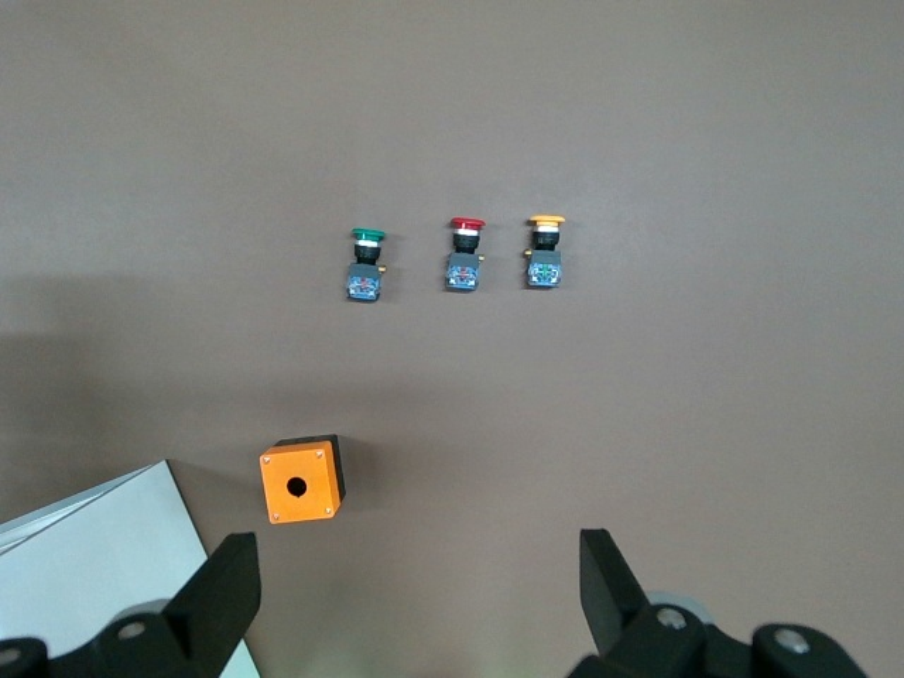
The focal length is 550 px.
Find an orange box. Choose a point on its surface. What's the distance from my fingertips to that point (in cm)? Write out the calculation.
Where the fingertips would meet: at (419, 540), depth ≈ 16.4 cm
Orange box: at (302, 466), depth ≈ 58.9 cm
Forward = object depth - fingertip depth = 58.9 - 16.4 = 42.5 cm
Right of the fingertips ≈ -15.3 cm
Down from the fingertips ≈ 7.6 cm
Total distance = sqrt(forward^2 + right^2 + down^2) = sqrt(42.5^2 + (-15.3)^2 + 7.6^2) = 45.8 cm
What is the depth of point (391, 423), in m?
0.647
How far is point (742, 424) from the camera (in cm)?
64.1
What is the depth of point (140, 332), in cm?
64.0
